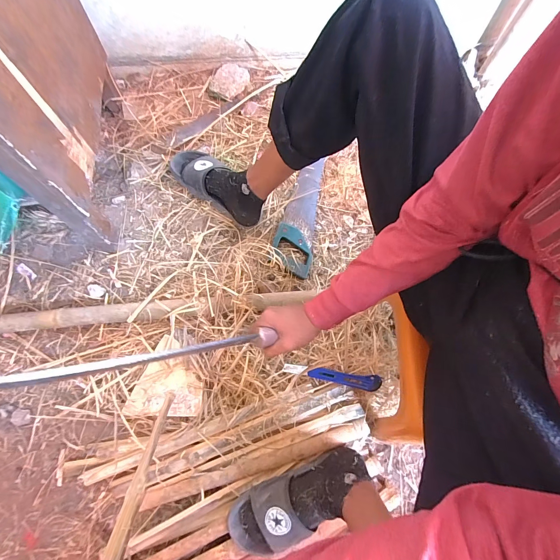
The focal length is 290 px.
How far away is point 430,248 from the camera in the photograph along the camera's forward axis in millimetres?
335

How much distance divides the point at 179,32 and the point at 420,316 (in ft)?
2.834

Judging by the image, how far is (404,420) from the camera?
1.533 feet

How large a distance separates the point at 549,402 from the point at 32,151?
2.372ft

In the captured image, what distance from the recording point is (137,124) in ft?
2.526

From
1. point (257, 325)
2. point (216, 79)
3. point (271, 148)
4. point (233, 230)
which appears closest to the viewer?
point (257, 325)

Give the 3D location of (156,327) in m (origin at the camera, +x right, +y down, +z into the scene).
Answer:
(-0.265, 0.101, 0.630)

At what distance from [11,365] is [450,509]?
2.618 feet

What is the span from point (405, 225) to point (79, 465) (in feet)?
2.353

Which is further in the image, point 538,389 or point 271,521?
point 271,521

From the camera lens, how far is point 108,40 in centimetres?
73.3

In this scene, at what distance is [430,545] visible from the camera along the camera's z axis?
0.201 m

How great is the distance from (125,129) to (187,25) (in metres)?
0.296

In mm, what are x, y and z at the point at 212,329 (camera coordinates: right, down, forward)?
(-143, 104, 622)

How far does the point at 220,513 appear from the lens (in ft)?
1.775

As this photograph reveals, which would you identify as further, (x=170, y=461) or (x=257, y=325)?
(x=170, y=461)

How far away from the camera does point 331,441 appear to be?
21.53 inches

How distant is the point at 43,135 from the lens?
0.468 m

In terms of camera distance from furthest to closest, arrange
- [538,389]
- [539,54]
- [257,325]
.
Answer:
1. [257,325]
2. [538,389]
3. [539,54]

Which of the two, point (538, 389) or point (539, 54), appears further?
point (538, 389)

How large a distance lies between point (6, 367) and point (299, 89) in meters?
0.785

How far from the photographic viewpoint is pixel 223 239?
693 millimetres

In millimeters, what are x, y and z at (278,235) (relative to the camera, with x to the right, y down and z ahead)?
(-4, -105, 693)
